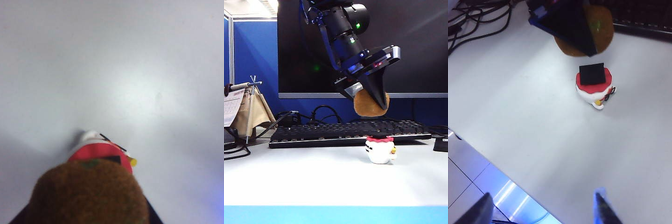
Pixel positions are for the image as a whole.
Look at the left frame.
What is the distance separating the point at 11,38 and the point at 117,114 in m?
0.114

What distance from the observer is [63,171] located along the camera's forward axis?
3.27 inches

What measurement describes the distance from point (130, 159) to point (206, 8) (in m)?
0.177

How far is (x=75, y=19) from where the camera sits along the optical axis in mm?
195

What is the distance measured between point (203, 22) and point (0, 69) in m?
0.203

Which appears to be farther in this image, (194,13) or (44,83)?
(194,13)

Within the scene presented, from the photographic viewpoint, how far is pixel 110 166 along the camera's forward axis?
0.274 ft

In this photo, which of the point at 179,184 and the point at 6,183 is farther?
the point at 179,184

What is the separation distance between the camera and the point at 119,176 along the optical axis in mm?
79

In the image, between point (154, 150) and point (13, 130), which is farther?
point (154, 150)

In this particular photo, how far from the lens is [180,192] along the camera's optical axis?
214mm

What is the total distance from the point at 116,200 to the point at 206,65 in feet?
0.646

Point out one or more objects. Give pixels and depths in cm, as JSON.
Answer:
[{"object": "kiwi", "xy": [90, 193], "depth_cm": 7.0}, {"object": "doll", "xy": [100, 150], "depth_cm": 15.4}]

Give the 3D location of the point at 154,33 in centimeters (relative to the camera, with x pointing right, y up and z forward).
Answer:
(4.2, 7.8, 21.1)

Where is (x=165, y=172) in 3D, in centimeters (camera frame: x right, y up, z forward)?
(5.3, -6.0, 21.1)

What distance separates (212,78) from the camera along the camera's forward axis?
0.224 m

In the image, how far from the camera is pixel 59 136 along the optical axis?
191mm

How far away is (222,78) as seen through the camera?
226 mm
